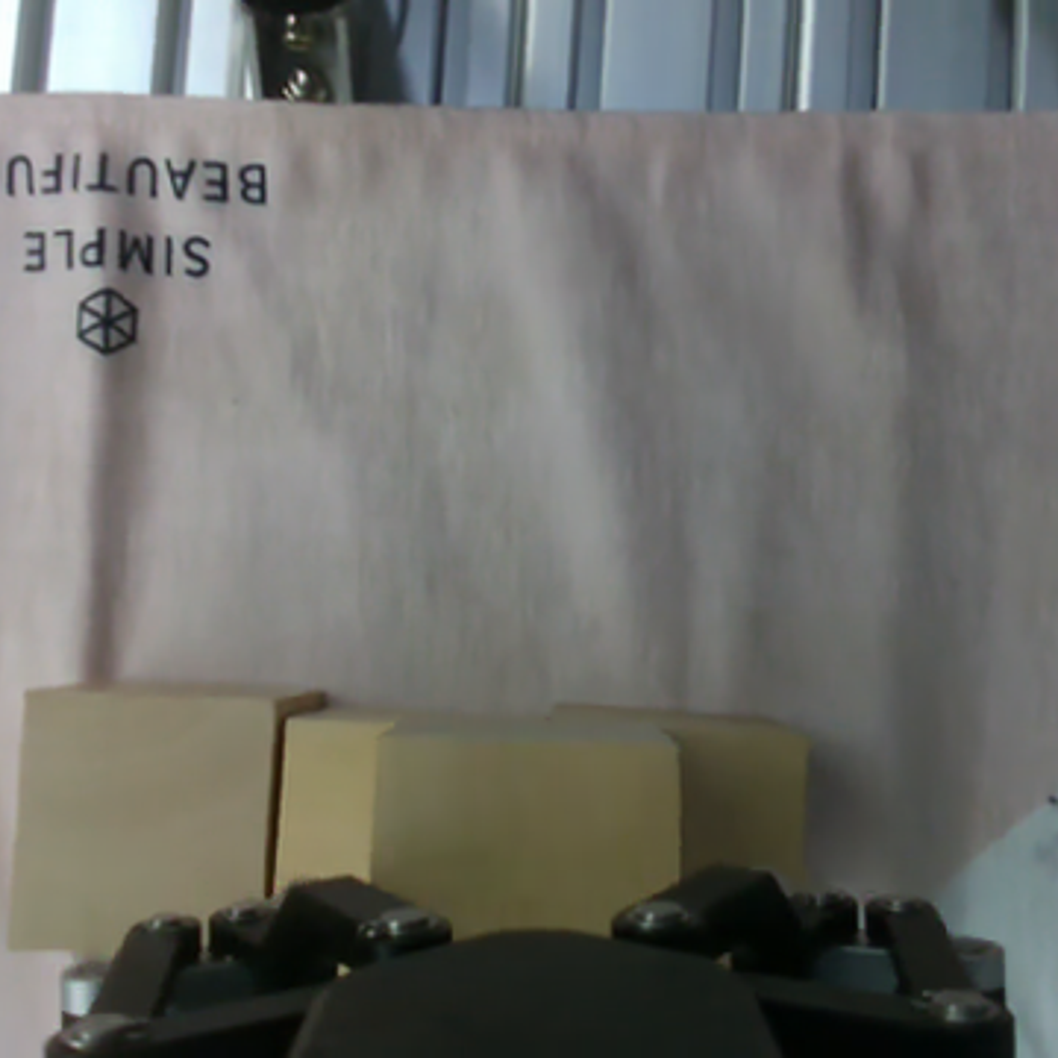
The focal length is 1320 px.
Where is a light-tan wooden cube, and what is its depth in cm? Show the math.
Location: (151, 759)
Endpoints: (19, 812), (271, 826)
Span in pixels = √((271 − 19)² + (826 − 812)²) = 252 px
Physical span ≈ 5.8 cm
Depth = focal length × physical span ÷ span in pixels = 1320 × 5.8 ÷ 252 = 30.4 cm
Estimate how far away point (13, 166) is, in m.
0.374
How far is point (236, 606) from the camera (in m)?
0.369
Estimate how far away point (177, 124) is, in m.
0.372
